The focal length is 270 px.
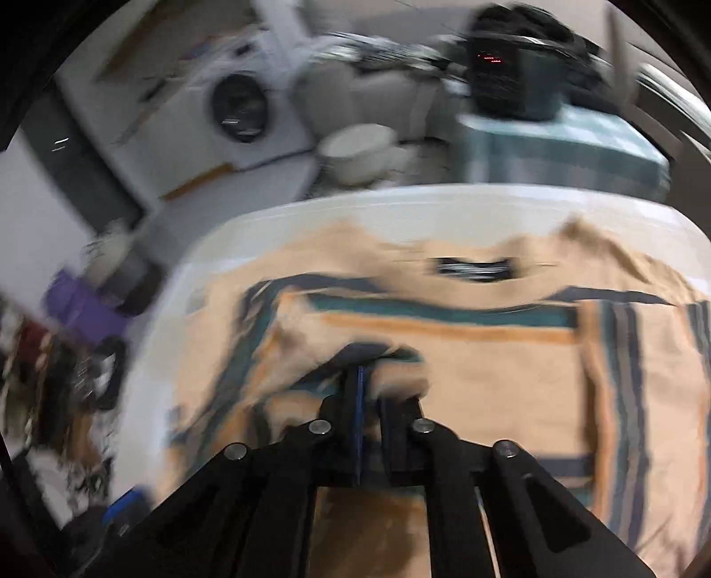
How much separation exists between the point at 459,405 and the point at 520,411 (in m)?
0.035

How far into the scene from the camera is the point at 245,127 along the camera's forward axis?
1349mm

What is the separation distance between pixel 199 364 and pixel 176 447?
72 mm

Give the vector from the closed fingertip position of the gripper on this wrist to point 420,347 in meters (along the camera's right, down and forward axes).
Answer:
(0.032, -0.011, 0.032)

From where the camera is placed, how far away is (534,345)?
140 millimetres

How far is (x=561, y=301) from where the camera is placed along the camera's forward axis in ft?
0.480

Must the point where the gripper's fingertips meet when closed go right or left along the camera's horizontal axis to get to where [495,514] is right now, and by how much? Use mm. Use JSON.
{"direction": "right", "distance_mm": 33}

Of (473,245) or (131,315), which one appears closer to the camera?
(473,245)

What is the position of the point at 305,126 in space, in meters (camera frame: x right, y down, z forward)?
(-0.363, -1.071, 1.345)

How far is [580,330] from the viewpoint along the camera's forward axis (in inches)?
5.22

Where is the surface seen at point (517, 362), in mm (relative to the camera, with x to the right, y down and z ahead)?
(87, 33, 138)

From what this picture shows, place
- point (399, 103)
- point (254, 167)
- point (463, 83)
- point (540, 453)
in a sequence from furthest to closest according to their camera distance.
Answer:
point (254, 167)
point (399, 103)
point (463, 83)
point (540, 453)

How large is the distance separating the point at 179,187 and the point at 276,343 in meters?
2.719

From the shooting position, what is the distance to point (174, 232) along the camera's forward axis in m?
1.590

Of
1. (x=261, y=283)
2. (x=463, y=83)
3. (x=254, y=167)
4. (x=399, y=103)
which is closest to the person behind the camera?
(x=261, y=283)

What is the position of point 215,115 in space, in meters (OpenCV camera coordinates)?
(-0.982, -1.243, 1.248)

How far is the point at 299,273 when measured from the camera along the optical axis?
0.216m

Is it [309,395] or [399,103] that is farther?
[399,103]

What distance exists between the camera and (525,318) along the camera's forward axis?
0.150 metres

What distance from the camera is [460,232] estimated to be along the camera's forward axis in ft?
0.713

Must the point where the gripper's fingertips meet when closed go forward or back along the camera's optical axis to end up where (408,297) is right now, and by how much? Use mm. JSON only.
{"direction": "forward", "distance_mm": 52}

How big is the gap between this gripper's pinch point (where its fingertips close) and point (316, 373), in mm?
45

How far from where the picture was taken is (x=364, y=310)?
0.184 metres

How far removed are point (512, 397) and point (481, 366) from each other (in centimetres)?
2.6

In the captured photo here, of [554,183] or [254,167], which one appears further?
[254,167]

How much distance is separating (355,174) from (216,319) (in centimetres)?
96.9

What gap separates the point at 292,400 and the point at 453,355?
10.0 cm
